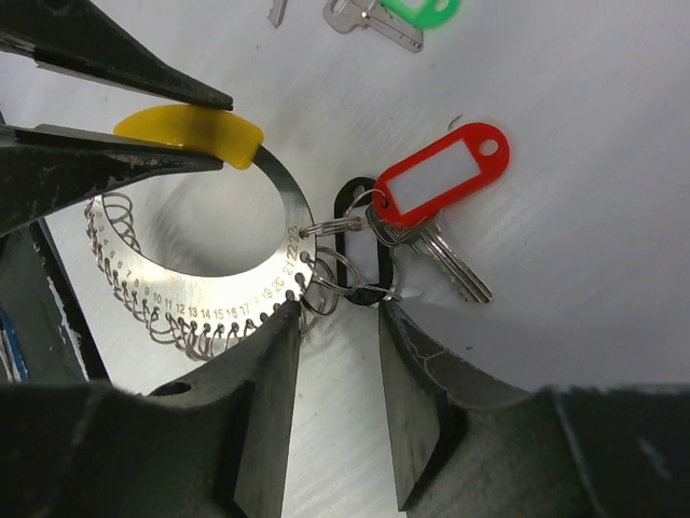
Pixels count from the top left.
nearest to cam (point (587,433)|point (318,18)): Point (587,433)
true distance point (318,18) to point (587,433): 192 mm
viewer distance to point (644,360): 112 mm
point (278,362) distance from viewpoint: 90 mm
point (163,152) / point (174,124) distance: 31 mm
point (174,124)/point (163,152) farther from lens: Point (174,124)
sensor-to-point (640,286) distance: 114 mm
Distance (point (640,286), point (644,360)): 20 mm
